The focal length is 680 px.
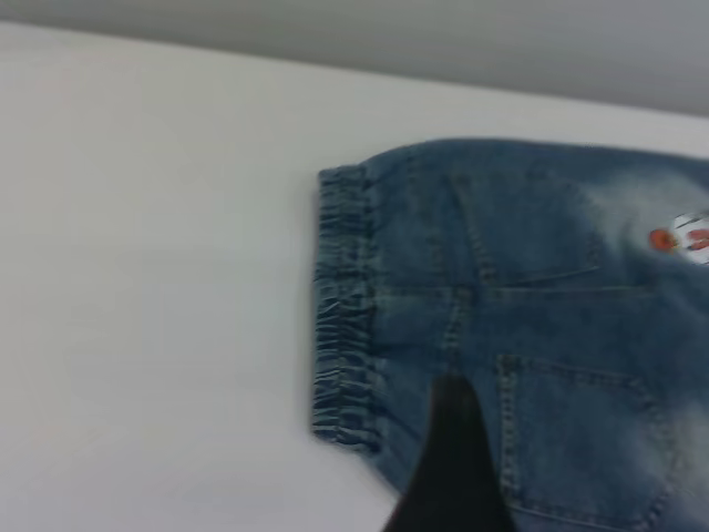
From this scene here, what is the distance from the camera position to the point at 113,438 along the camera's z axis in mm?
460

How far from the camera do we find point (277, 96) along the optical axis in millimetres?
676

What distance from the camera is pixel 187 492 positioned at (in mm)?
449

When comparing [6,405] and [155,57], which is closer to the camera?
[6,405]

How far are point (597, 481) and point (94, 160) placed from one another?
0.478 metres

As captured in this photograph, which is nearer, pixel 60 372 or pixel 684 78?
pixel 60 372

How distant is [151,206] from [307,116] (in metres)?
0.185

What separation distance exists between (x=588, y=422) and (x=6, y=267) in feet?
1.484

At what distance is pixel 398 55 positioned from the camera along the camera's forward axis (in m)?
0.768

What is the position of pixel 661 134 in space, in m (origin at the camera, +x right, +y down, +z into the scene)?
(0.330, -0.154, 0.754)

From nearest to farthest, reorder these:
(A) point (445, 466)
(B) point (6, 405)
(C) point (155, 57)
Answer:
1. (A) point (445, 466)
2. (B) point (6, 405)
3. (C) point (155, 57)

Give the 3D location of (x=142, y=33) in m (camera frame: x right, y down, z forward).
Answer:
(-0.236, -0.259, 0.737)

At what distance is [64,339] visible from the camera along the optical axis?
0.492m

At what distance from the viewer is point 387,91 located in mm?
711

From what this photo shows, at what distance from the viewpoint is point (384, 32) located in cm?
74.2

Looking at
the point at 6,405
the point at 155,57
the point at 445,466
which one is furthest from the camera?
the point at 155,57

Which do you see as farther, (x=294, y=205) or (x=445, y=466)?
(x=294, y=205)

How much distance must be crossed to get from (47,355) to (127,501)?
12.2 centimetres

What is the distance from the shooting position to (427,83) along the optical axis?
2.396ft

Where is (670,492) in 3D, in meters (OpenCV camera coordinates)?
(0.219, 0.156, 0.488)

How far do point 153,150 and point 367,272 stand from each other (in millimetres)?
227

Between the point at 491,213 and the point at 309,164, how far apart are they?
17.3 cm

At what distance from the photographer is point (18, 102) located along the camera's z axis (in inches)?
24.08
